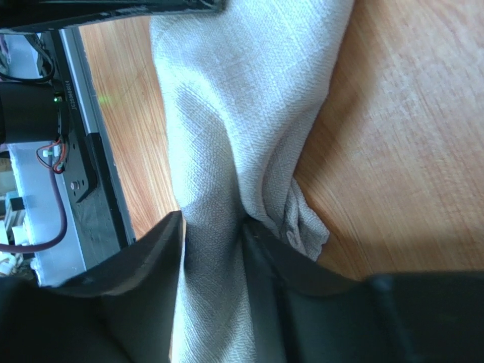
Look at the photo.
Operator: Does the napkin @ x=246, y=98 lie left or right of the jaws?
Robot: right
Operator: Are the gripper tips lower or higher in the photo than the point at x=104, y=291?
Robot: higher
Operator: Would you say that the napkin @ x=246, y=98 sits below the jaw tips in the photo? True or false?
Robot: false
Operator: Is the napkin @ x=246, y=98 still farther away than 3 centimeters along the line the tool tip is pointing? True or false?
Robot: false
